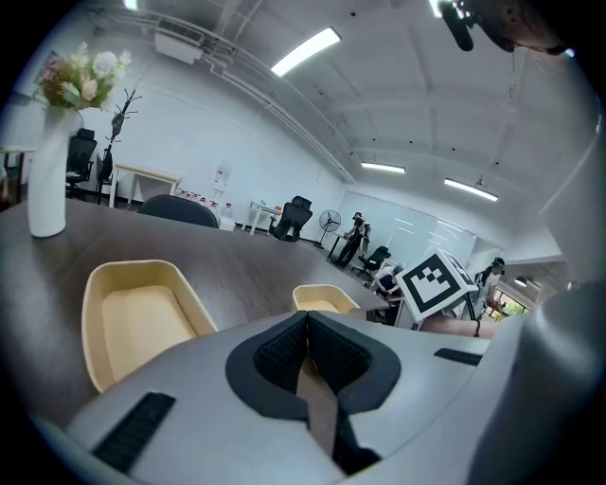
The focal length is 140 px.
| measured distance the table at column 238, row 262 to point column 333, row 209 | 4.96 metres |
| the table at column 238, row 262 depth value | 0.35 metres |
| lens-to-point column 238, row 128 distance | 2.26 metres |
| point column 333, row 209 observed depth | 5.00 metres |
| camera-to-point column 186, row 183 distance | 2.08 metres |
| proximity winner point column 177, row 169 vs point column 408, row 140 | point column 177, row 169 |
